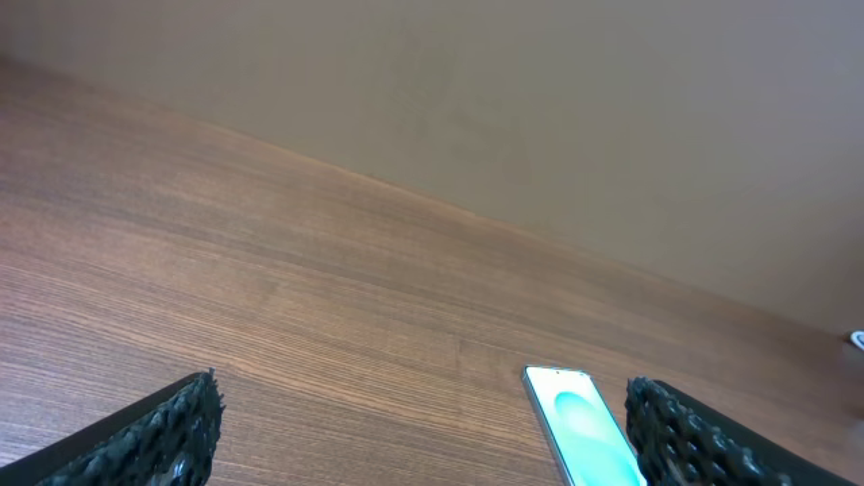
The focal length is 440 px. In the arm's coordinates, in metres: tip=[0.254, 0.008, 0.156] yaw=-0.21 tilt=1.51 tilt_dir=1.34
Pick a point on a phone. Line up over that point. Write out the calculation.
Phone: pixel (589, 446)
Going straight down, the gripper lands: below the picture
Offset right in the picture ≈ 0.181 m
Offset up in the picture ≈ 0.142 m
Picture right, in the arm's axes = (cos(yaw), sin(yaw)) = (cos(-0.21), sin(-0.21)) = (0.978, -0.208)
Picture up, in the arm's axes = (-sin(yaw), cos(yaw)) = (0.208, 0.978)
Move = offset right · picture right + offset up · picture up = 0.181 · (0.978, -0.208) + 0.142 · (0.208, 0.978) = (0.207, 0.101) m
Target = tip + move = (0.254, 0.008) + (0.207, 0.101) = (0.461, 0.109) m
Length of the move = √(0.207² + 0.101²) = 0.230 m
Lined up before moving (within 0.02 m)? 0.230 ≥ 0.02, so no
